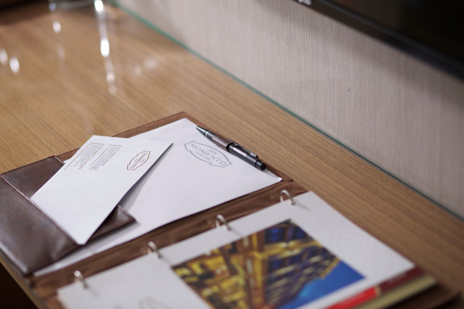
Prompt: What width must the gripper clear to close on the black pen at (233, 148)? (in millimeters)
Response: 13 mm

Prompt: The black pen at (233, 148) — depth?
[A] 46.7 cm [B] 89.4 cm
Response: [B] 89.4 cm

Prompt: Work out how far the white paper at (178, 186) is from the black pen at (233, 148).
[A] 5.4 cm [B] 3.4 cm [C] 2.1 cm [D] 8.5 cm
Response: [D] 8.5 cm

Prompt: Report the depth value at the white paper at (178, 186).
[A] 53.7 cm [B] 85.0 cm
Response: [B] 85.0 cm

